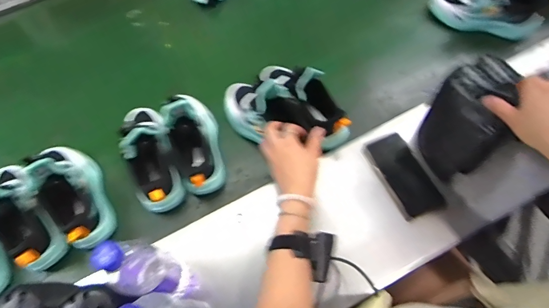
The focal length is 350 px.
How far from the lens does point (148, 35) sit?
992 millimetres

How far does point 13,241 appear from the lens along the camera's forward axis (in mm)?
584

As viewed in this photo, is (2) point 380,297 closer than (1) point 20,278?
Yes

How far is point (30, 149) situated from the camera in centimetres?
86.7

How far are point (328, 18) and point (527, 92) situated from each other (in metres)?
0.547

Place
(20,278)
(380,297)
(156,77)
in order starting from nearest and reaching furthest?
(380,297)
(20,278)
(156,77)

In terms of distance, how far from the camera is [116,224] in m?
0.635

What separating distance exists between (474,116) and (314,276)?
34.2 cm

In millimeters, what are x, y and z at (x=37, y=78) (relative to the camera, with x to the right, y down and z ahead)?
(-631, -202, 917)

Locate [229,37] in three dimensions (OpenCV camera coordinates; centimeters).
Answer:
(-12.8, -33.6, 98.8)

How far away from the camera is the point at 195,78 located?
1.027 metres

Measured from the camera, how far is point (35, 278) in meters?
0.598

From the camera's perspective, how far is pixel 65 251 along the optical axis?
60.2 cm

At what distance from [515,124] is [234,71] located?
741 millimetres

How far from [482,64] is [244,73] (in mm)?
619

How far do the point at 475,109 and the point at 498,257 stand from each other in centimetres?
72.8

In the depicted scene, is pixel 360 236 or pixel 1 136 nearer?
pixel 360 236

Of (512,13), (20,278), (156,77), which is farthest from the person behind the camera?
(156,77)

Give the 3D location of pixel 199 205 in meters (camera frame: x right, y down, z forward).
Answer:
(-0.139, 0.095, 0.641)

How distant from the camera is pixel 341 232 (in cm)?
68.6

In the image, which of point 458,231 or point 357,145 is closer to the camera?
point 458,231

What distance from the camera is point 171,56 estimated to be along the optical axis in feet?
3.311

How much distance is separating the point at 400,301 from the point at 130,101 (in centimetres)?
86.3
